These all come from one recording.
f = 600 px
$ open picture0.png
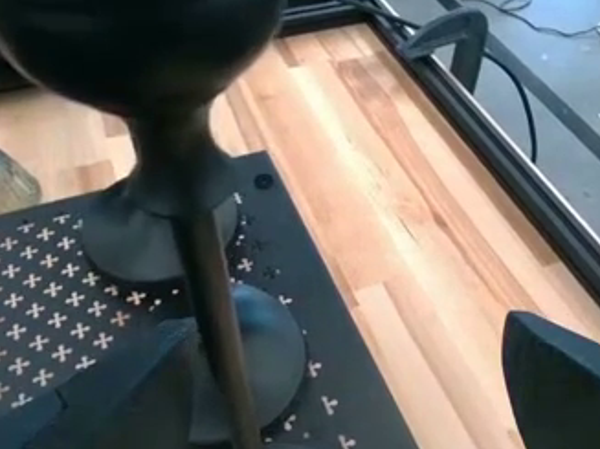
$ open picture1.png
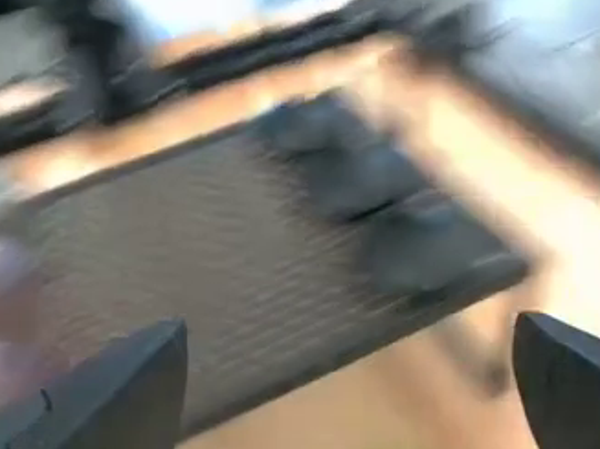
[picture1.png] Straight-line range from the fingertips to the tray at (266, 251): 0.228 meters.
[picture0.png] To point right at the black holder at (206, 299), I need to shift 0.023 meters to the left and 0.021 meters up.
